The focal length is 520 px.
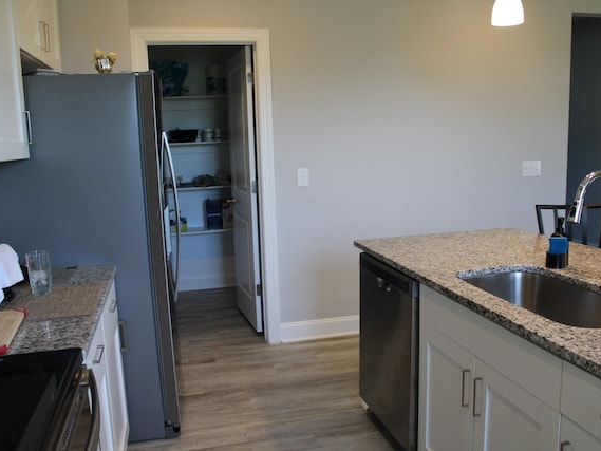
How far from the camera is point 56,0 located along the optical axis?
8.95ft

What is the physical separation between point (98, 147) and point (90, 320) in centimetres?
91

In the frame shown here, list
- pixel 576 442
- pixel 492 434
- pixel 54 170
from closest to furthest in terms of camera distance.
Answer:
pixel 576 442 → pixel 492 434 → pixel 54 170

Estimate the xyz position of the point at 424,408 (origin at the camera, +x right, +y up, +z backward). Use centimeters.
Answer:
(49, -72, -204)

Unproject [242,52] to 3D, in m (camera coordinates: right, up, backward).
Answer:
(-0.40, 1.20, -3.62)

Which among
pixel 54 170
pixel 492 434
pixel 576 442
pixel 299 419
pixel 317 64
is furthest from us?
pixel 317 64

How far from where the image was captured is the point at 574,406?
1.23 metres

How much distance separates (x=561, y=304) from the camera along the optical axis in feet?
6.26

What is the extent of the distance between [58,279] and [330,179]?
1.97m

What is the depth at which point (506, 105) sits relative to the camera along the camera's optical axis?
12.6 ft

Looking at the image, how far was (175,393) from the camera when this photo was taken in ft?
8.27

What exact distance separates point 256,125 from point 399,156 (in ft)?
3.44

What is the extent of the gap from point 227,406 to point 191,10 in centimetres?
239

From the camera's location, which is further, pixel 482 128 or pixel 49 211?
pixel 482 128

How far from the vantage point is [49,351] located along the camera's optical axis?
4.58ft

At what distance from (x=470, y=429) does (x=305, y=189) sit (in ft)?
7.11

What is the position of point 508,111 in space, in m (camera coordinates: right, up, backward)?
(1.55, 0.85, -3.85)

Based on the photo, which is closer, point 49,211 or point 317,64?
point 49,211

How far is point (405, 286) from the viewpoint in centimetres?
209

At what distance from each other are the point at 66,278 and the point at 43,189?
16.2 inches

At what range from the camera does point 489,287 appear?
79.4 inches

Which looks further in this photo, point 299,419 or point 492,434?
point 299,419

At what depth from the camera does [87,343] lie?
152 centimetres
